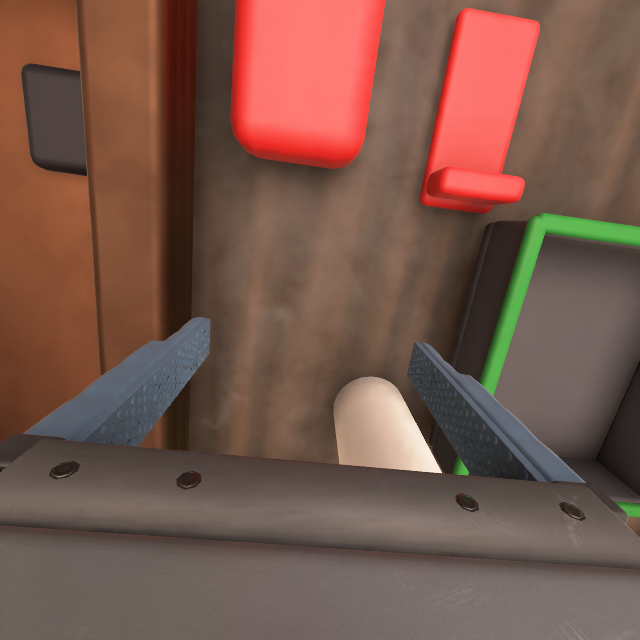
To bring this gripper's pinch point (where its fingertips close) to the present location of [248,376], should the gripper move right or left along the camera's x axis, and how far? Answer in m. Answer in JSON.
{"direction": "left", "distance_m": 0.063}

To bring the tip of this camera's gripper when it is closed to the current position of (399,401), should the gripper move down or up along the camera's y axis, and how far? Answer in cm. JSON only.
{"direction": "down", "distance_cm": 5.2}

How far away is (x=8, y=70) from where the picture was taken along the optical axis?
0.662 ft

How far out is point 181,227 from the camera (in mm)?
211

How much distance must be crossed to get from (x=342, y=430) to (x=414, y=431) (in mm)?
57

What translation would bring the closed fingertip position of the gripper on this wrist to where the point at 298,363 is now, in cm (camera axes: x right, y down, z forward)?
(-1.5, 2.3, 9.8)

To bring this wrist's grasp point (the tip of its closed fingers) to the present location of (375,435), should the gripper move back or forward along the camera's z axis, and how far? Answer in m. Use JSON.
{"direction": "forward", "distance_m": 0.021}

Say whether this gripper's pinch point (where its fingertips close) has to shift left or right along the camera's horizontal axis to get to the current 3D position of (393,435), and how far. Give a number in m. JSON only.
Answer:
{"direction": "right", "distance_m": 0.056}

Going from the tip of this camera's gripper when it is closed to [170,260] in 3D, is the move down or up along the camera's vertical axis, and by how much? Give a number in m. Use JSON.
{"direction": "up", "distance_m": 0.055}

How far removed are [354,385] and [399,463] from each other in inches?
4.26

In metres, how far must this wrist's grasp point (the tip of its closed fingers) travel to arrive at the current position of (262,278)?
0.102

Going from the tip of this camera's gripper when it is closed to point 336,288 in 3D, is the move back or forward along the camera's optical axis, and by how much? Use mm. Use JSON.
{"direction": "forward", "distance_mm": 78}

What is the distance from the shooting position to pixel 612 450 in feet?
1.024

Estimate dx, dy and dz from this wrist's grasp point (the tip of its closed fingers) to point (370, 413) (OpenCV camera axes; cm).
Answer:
(4.5, 5.5, 4.6)

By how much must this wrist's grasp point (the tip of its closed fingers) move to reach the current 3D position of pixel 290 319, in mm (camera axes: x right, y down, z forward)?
(-22, -18, 85)

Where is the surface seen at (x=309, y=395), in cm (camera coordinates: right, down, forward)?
(-1.0, 7.4, 31.5)

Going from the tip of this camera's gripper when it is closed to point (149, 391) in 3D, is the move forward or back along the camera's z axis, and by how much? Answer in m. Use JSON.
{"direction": "back", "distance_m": 0.083}

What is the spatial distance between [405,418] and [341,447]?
0.055 meters

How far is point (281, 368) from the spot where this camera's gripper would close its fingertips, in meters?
0.107

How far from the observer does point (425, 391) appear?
180mm
